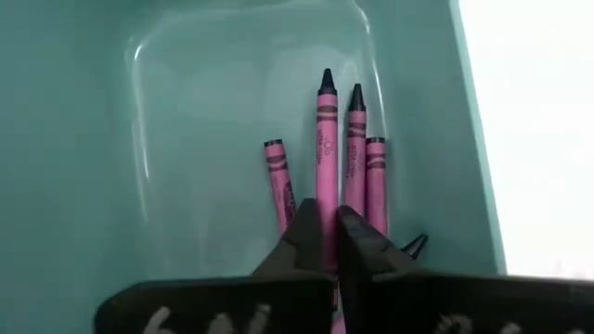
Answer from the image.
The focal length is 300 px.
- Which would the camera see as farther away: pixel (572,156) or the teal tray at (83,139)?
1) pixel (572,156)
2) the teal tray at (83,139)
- 1
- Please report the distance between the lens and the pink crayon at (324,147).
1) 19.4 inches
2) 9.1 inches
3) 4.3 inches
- 3
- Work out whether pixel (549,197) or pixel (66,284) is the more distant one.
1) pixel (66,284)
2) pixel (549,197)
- 2
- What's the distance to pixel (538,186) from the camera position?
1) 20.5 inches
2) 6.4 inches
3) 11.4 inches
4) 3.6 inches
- 2
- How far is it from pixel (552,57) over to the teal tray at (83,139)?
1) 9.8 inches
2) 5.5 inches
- 1
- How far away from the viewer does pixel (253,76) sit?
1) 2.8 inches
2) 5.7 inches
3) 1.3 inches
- 2
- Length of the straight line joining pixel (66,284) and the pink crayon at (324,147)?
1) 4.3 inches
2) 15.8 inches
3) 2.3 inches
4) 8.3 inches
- 1
